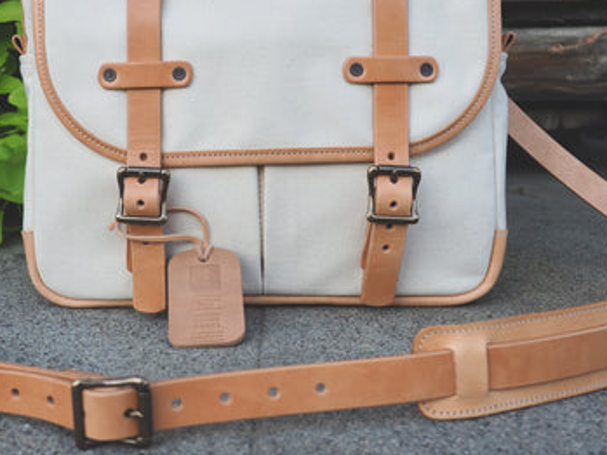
[INFO] 3D dist the white canvas bag body located at (272, 105) to the leather hang tag located at (206, 299) (cm): 15.3
[INFO] true width of the metal buckle located at (129, 414) (cm): 4.8
[INFO] the leather hang tag located at (206, 299) width across (cm): 5.4
